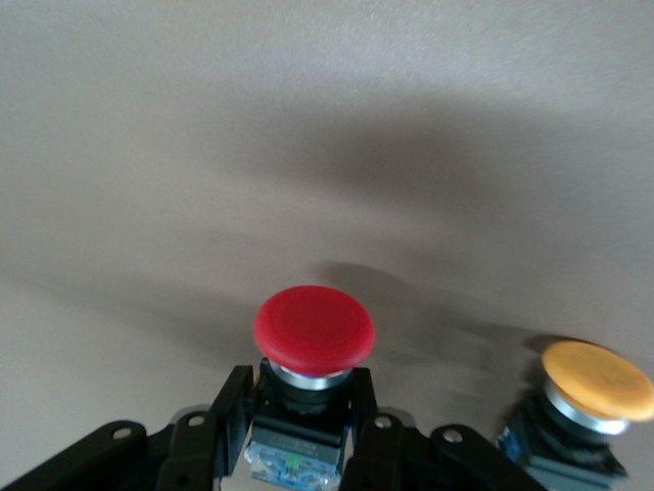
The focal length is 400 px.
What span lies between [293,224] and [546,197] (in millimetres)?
103

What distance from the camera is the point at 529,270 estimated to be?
6.36 inches

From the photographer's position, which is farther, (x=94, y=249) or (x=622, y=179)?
(x=94, y=249)

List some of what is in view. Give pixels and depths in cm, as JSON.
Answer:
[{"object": "yellow-orange button", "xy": [595, 383], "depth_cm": 14.7}]

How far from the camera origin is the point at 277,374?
128 mm

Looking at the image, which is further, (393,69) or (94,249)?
(94,249)

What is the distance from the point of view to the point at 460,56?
0.141 metres

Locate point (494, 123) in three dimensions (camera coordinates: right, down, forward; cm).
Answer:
(6.1, -4.6, 14.6)

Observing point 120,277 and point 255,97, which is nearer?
point 255,97

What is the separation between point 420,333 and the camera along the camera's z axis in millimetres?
183

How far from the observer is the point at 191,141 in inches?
6.87

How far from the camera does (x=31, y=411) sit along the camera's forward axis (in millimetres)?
270

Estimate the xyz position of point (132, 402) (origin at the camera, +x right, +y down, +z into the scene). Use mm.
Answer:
(-123, 97, 244)

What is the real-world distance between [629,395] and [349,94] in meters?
0.152

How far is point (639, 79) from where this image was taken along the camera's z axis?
0.431ft

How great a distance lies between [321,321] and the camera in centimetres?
12.9

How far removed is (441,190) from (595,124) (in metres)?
0.057

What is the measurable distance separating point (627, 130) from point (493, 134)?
0.146 feet
